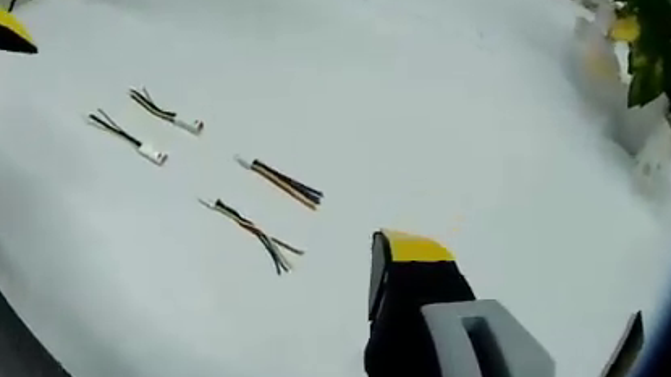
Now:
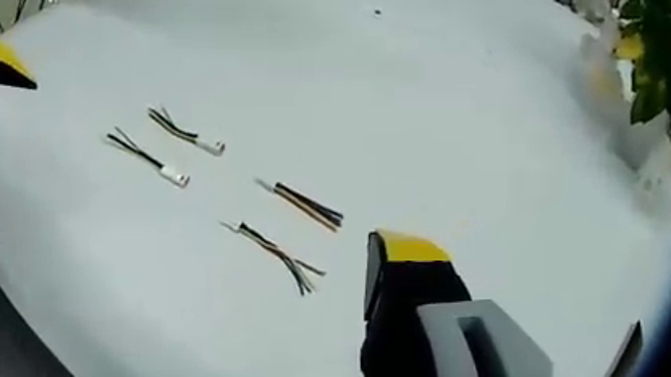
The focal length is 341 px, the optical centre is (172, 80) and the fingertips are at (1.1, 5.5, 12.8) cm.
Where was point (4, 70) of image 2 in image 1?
[5, 34]
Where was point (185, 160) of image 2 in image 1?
[163, 139]
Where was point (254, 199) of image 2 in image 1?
[231, 176]
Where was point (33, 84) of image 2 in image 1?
[33, 49]
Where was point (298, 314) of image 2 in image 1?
[277, 295]
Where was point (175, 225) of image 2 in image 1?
[152, 203]
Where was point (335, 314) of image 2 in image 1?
[315, 296]
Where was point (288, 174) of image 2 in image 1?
[267, 152]
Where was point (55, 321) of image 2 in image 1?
[52, 310]
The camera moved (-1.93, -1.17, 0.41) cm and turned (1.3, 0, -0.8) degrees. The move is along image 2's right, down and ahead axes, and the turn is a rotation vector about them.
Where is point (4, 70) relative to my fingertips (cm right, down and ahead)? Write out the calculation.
Match in image 1: (5, 34)
Lens distortion: too large to triangulate
Depth by eye ≈ 24.3 cm
Right of the camera ≈ -13.2 cm
Down from the camera ≈ -0.8 cm
From the fingertips = (right, down, depth) − fingertips = (-13.2, -0.8, 24.3) − (1.1, 5.5, 12.8) = (-14.3, -6.3, 11.5) cm
Would closing now pinch that exact spot? no
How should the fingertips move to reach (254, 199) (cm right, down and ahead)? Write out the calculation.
Match in image 1: (231, 176)
Lens distortion: too large to triangulate
Depth by eye ≈ 26.6 cm
Right of the camera ≈ 6.9 cm
Down from the camera ≈ 9.9 cm
From the fingertips = (right, down, depth) − fingertips = (6.9, 9.9, 26.6) − (1.1, 5.5, 12.8) = (5.8, 4.4, 13.8) cm
Would closing now pinch that exact spot? no
